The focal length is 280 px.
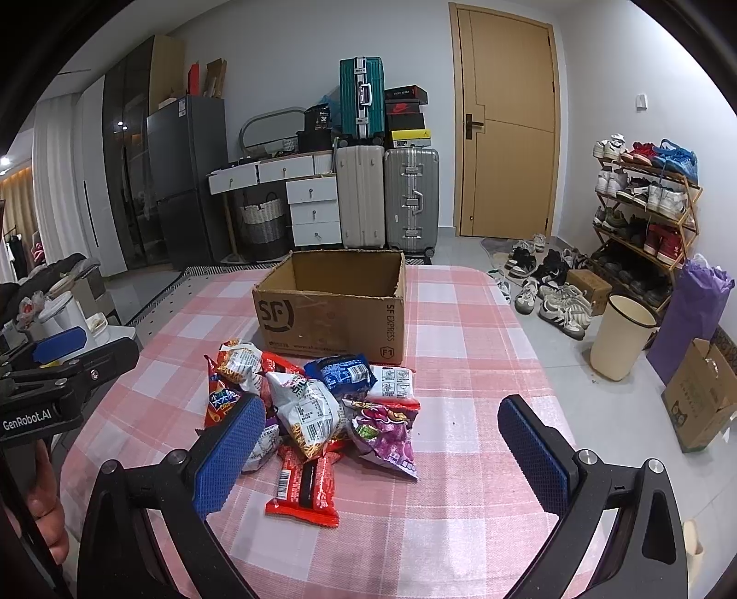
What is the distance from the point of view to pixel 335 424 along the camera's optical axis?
0.788ft

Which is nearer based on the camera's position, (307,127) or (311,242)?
(307,127)

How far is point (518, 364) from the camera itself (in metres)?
0.388

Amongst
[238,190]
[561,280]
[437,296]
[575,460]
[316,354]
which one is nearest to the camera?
[575,460]

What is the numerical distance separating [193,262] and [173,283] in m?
0.245

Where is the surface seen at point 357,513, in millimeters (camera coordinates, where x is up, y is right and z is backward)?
(-180, -22, -216)

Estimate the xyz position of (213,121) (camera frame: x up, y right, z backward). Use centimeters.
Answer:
(151.5, -130.4, -149.8)

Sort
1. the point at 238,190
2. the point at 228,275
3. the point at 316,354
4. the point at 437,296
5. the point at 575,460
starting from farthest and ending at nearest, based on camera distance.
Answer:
1. the point at 238,190
2. the point at 228,275
3. the point at 437,296
4. the point at 316,354
5. the point at 575,460

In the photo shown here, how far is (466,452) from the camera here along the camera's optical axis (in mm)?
276

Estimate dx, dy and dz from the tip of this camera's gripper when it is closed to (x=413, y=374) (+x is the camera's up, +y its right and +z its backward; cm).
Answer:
(-3.9, 4.1, -24.0)

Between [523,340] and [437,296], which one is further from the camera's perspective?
[437,296]

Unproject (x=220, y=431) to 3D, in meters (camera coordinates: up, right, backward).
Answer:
(-0.037, -0.053, -0.077)

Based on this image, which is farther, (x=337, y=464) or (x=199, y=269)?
(x=199, y=269)

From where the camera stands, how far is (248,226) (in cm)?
177.5

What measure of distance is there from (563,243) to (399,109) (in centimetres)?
174.4

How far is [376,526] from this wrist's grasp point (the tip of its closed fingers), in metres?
0.168

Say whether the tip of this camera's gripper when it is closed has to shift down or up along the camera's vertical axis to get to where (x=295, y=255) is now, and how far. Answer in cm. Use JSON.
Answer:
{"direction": "up", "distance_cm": 14.3}

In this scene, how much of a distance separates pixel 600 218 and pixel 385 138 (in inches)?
58.16

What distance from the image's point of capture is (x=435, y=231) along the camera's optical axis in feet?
5.966

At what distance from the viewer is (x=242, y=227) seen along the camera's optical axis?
6.050 ft

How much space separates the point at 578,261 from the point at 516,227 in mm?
801

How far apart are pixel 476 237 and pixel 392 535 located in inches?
96.12

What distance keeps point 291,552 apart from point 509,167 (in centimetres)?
260.4

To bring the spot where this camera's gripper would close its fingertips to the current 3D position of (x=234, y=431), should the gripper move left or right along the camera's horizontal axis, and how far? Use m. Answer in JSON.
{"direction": "left", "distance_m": 0.051}

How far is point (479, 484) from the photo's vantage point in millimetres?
242

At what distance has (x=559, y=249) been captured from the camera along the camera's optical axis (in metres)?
1.999

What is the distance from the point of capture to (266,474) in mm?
253
